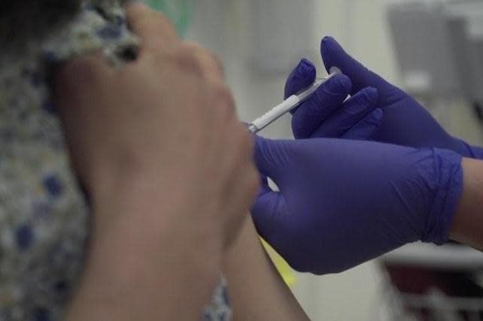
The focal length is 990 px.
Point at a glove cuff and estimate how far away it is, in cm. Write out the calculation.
Location: (444, 195)
Endpoints: (436, 243), (451, 151)
Apparent size = sqrt((451 - 436)**2 + (243 - 151)**2) = 93 px
True size ~ 6.7 cm
Distance = focal length * true size / apparent size = 990 * 6.7 / 93 = 71.3 cm
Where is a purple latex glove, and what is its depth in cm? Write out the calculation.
Location: (353, 199)
Endpoints: (253, 207), (460, 192)
Apparent size = sqrt((460 - 253)**2 + (207 - 192)**2) = 208 px
True size ~ 14.8 cm
Distance = focal length * true size / apparent size = 990 * 14.8 / 208 = 70.4 cm
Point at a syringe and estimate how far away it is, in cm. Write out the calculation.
Location: (289, 104)
Endpoints: (250, 131), (339, 70)
Apparent size = sqrt((339 - 250)**2 + (131 - 70)**2) = 108 px
True size ~ 8.2 cm
Distance = focal length * true size / apparent size = 990 * 8.2 / 108 = 75.2 cm
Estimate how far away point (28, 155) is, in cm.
44.8
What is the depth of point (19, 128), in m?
0.451
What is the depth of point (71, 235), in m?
0.457
